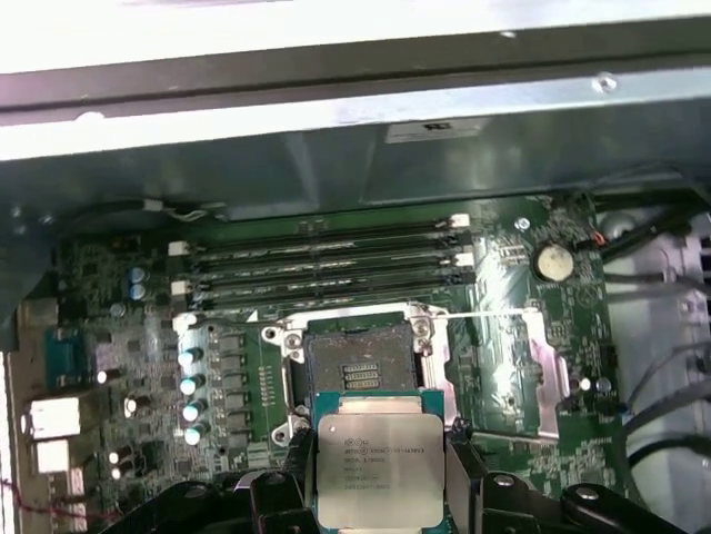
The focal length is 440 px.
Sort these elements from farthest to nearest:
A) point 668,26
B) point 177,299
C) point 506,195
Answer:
point 506,195 → point 177,299 → point 668,26

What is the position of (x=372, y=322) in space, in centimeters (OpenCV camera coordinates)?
(1.0, 2.7, 24.3)

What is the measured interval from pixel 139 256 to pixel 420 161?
0.542ft

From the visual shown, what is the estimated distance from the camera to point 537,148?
16.2cm

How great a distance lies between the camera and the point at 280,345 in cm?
23.9

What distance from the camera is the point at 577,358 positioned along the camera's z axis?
0.247 metres

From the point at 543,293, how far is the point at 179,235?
0.207 metres

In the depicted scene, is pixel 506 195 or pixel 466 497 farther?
pixel 506 195

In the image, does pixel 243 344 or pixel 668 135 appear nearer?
pixel 668 135

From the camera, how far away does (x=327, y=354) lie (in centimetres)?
24.0

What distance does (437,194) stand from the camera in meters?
0.235

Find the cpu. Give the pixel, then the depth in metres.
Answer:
(380, 450), 0.149 metres

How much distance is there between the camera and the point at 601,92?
9.8cm

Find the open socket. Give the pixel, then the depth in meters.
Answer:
(358, 367), 0.240 meters

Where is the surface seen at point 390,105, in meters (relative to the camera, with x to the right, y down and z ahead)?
(0.008, -0.037, 0.096)

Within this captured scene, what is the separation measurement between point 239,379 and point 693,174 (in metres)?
0.261

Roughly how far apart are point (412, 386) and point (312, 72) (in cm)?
18.3

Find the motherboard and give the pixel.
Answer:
(500, 278)

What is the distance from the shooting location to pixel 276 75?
95 mm

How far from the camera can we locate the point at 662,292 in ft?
0.871
